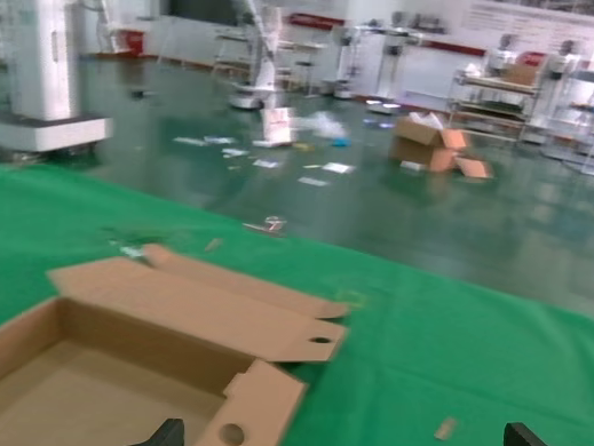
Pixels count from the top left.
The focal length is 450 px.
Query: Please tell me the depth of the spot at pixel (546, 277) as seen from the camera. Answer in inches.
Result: 97.3 in.
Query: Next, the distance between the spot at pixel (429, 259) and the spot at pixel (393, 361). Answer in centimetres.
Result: 210.0 cm.
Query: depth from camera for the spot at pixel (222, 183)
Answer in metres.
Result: 3.115 m.
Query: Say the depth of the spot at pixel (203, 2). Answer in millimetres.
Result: 5877 mm.
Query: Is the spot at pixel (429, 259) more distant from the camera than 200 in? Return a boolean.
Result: False
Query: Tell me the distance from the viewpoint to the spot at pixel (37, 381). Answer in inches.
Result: 16.3 in.
